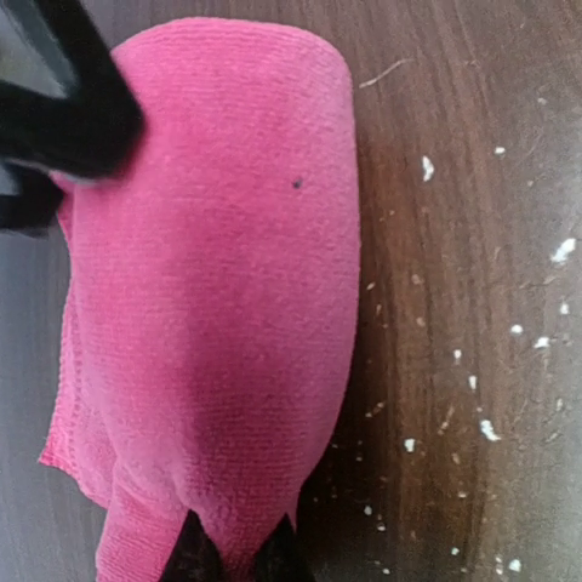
What is the Euclidean distance from the gripper fingertips to the pink towel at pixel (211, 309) in m? Tell me briefly.
About 0.057 m.
